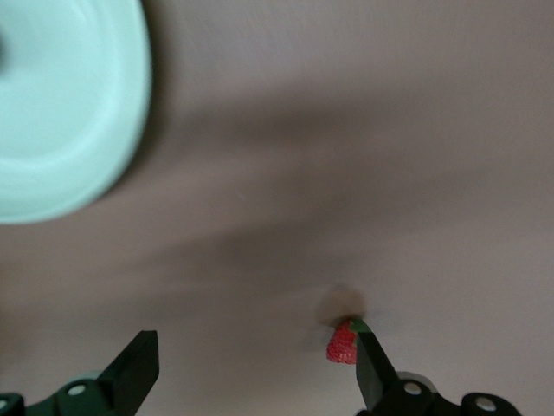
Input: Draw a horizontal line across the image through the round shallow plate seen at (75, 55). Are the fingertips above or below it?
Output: Below.
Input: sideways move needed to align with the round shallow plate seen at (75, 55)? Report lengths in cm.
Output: 9.8 centimetres left.
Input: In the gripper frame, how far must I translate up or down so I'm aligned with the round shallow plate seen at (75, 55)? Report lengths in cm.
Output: 14.4 centimetres up.
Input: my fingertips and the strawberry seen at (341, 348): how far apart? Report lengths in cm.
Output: 11.4 centimetres.
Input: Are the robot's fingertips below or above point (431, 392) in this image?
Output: Above.
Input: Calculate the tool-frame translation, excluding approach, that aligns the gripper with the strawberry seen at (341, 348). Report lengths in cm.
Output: 5.7 centimetres right, 4.9 centimetres down.
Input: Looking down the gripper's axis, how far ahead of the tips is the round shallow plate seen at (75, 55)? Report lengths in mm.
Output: 25 millimetres.
